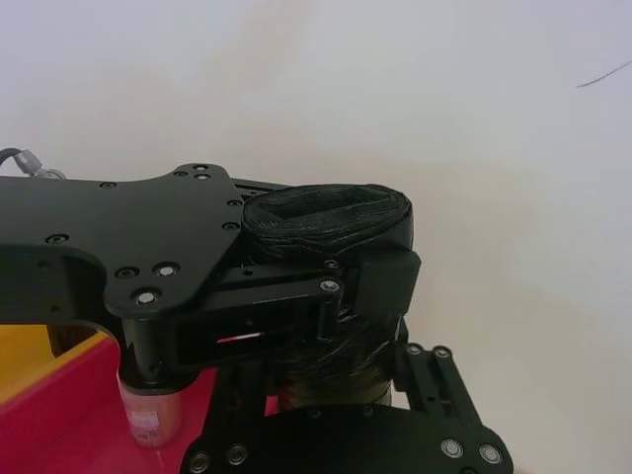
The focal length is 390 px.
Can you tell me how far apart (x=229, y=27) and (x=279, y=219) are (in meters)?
0.212

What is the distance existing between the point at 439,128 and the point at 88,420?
39.9cm

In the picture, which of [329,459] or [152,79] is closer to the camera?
[329,459]

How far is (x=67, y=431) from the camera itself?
0.354 meters

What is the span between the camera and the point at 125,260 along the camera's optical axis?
0.089 meters

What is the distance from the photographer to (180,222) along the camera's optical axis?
0.351 feet

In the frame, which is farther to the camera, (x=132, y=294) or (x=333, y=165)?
(x=333, y=165)

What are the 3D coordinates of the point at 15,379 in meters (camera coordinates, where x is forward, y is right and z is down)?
(0.403, -0.317, 0.149)

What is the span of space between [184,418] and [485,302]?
300 millimetres

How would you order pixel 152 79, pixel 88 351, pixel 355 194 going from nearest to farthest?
pixel 355 194 < pixel 152 79 < pixel 88 351

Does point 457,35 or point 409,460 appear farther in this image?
point 457,35

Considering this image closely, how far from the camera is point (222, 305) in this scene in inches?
3.84

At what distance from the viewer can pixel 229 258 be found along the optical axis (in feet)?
0.376

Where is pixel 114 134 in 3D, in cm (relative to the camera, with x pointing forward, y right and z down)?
(37.6, -19.9, -10.0)

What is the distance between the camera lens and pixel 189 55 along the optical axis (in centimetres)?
29.8

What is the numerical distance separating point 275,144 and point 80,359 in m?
0.265

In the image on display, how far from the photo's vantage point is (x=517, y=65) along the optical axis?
0.644ft

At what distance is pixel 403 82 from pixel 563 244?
13.2 cm

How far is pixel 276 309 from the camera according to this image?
0.336 feet

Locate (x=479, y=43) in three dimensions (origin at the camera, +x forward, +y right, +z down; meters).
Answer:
(0.202, 0.085, -0.102)

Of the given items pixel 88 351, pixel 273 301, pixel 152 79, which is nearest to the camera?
pixel 273 301

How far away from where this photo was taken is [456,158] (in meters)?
0.232

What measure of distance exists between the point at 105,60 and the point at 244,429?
1.180 ft
